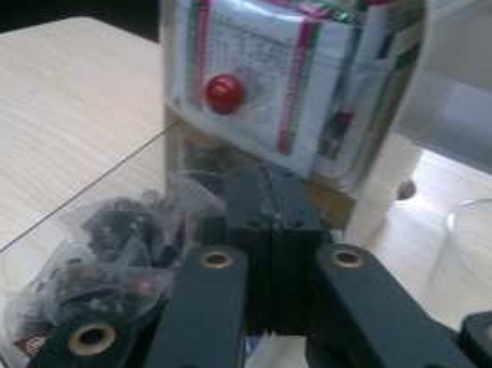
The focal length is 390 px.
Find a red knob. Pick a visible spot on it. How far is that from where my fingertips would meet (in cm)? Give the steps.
Where the fingertips would meet: pixel (251, 197), depth ≈ 11.2 cm
Red knob: pixel (224, 92), depth ≈ 16.3 cm
Ahead = object depth - fingertip depth = 16.3 - 11.2 = 5.1 cm
Right of the fingertips ≈ -0.7 cm
Down from the fingertips ≈ -4.0 cm
Distance = √(ahead² + right² + down²) = √(5.1² + (-0.7)² + (-4.0)²) = 6.5 cm
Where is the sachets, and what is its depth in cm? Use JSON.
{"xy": [110, 253], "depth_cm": 20.4}
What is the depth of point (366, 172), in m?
0.167
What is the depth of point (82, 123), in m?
0.391
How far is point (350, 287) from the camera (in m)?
0.064
